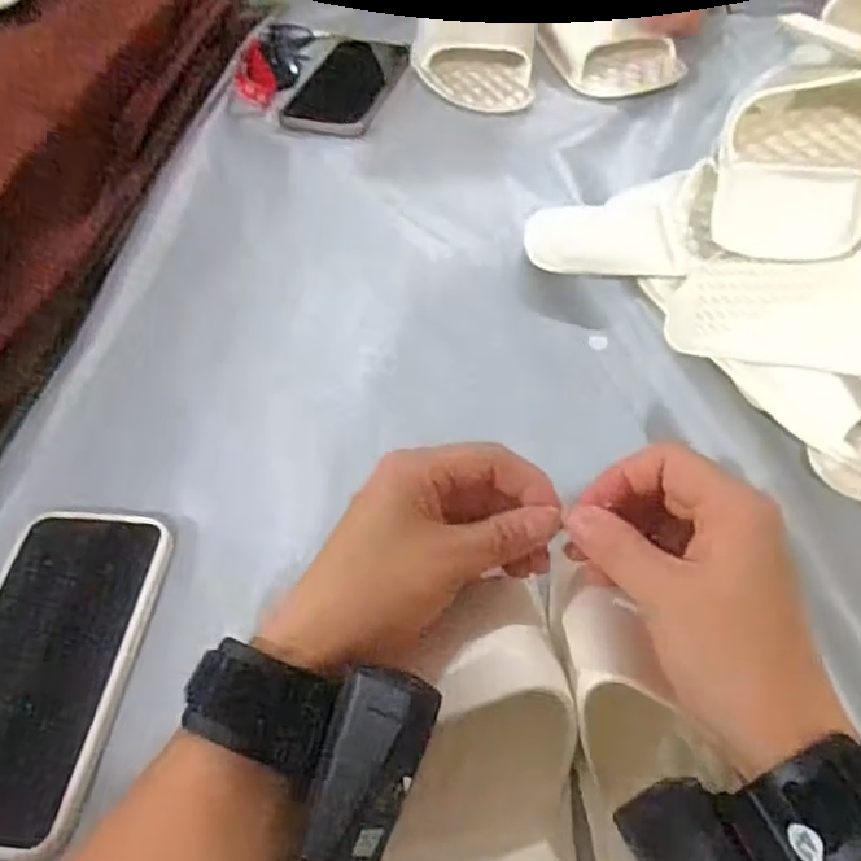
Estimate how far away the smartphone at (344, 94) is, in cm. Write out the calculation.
Edges: (281, 125), (408, 48)
True span across the line of sight: about 13.6 cm
Span in pixels = sqrt((408 - 281)^2 + (125 - 48)^2) = 149 px
Focal length: about 810 px
Depth = focal length * true span / span in pixels = 810 * 13.6 / 149 = 73.9 cm
